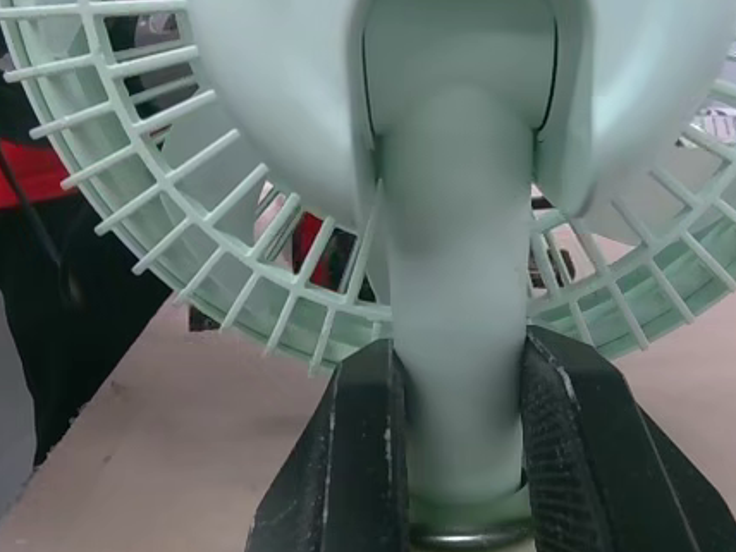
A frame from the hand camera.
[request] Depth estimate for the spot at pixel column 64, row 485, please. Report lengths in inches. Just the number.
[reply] 9.4
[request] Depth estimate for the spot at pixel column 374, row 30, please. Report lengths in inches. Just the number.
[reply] 2.6
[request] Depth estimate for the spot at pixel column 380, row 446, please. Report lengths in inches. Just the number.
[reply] 2.6
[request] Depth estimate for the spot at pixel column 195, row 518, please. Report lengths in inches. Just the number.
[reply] 8.8
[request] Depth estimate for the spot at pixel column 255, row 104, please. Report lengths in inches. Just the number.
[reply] 2.6
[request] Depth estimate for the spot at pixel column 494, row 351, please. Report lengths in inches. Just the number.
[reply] 3.3
